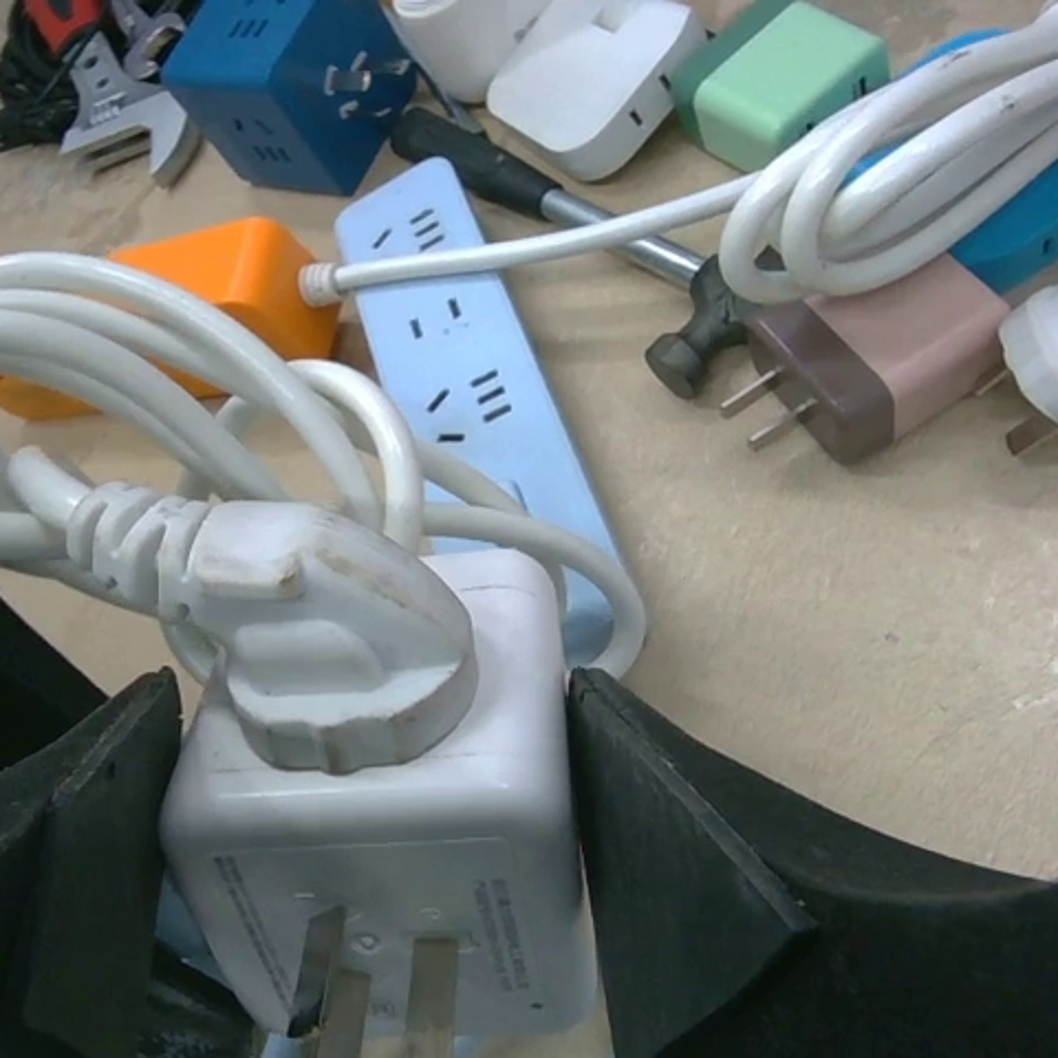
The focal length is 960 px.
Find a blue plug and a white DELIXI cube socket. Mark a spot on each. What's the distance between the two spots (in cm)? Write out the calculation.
Blue plug: at (1021, 236), depth ≈ 22.1 cm
White DELIXI cube socket: at (426, 843), depth ≈ 12.1 cm
Gap across the image ≈ 18.0 cm
Depth gap = 22.1 - 12.1 = 10.0 cm
Total distance = sqrt(gap across the image^2 + depth gap^2) = sqrt(18.0^2 + 10.0^2) = 20.6 cm
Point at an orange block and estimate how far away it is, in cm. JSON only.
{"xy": [230, 263], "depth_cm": 29.4}
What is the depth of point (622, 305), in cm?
28.6
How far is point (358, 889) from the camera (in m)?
0.127
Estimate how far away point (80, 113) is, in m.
0.449
